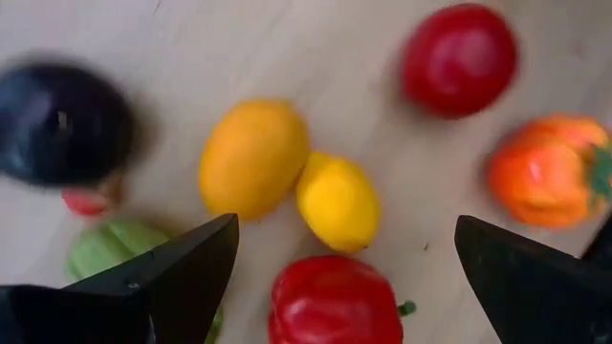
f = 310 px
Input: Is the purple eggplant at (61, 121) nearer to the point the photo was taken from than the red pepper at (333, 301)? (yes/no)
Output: yes
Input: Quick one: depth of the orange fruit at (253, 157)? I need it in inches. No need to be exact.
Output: Looks like 6 inches.
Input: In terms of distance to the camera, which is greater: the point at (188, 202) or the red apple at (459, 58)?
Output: The point at (188, 202) lies farther out.
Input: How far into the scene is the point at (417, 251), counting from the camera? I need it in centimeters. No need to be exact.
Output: I'd say 25 centimeters.
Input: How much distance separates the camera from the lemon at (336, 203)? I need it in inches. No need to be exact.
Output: That's 7 inches.
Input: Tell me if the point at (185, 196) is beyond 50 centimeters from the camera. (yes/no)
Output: no
